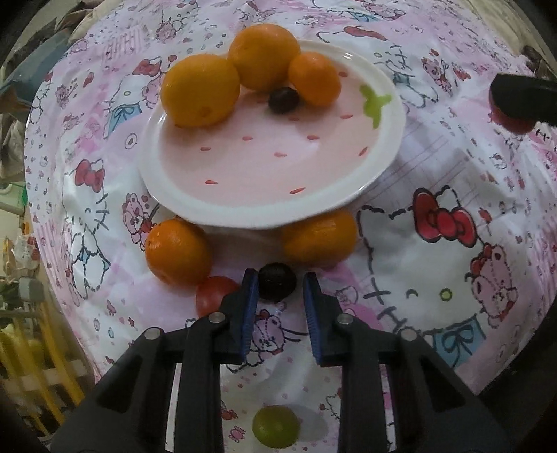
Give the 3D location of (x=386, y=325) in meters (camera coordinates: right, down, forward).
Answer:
(0.066, 0.063, 0.110)

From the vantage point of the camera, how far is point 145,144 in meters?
0.133

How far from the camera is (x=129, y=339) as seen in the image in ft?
0.363

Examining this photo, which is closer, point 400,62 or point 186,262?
point 186,262

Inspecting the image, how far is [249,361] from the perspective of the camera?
0.369 ft

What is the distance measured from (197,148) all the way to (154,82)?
4.96 inches

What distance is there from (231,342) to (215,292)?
4.7 centimetres

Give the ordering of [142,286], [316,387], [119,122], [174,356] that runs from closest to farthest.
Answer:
[174,356] → [316,387] → [142,286] → [119,122]

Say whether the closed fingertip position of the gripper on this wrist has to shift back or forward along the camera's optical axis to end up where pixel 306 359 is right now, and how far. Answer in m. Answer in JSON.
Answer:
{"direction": "back", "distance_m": 0.019}

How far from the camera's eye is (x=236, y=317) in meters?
0.079

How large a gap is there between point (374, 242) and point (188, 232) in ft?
0.362

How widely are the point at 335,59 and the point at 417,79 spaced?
82 mm

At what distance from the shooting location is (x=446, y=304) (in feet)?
0.332

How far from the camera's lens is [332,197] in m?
0.102

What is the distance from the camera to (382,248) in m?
0.124

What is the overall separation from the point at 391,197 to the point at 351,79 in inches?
4.20

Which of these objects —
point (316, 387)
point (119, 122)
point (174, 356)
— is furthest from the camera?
point (119, 122)

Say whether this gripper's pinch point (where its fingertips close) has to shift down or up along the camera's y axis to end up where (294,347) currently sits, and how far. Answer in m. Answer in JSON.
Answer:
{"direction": "down", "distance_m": 0.041}

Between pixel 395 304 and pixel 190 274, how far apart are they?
0.123 meters

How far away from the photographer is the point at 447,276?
10.6 centimetres

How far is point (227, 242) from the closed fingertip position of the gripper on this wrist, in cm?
4.0

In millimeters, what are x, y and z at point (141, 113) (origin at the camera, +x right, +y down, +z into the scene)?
(-135, -107, 158)

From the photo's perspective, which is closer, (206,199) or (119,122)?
(206,199)

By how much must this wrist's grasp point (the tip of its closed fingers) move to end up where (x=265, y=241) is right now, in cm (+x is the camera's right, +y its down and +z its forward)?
(-0.9, -2.4, 0.1)

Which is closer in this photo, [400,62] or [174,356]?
[174,356]

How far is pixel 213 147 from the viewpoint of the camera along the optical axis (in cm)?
15.2

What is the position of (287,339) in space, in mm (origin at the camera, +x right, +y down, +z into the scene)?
(5, 71, 118)
